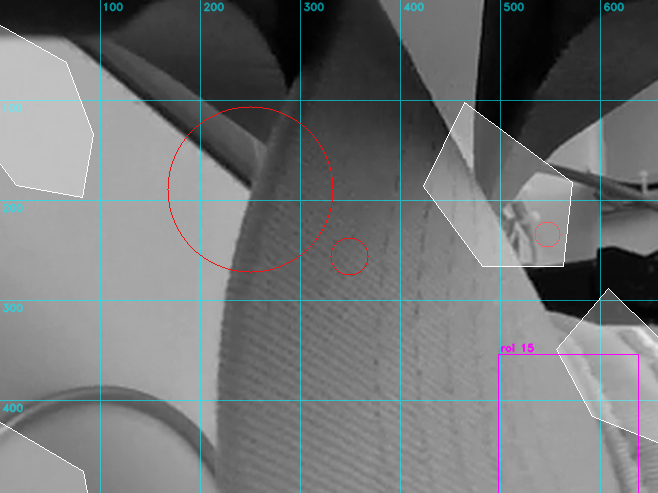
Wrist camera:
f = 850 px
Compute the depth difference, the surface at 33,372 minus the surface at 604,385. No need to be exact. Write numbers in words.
one hundred twenty-three millimetres

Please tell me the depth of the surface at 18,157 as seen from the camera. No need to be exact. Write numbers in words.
two hundred sixty-four millimetres

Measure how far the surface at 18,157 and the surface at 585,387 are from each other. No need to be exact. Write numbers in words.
one hundred ninety-seven millimetres

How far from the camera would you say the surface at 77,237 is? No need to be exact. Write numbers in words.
two hundred seventy-eight millimetres

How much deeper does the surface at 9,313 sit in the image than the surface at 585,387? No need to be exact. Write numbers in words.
one hundred twenty-six millimetres

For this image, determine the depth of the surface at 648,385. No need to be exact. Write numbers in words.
one hundred thirty-five millimetres

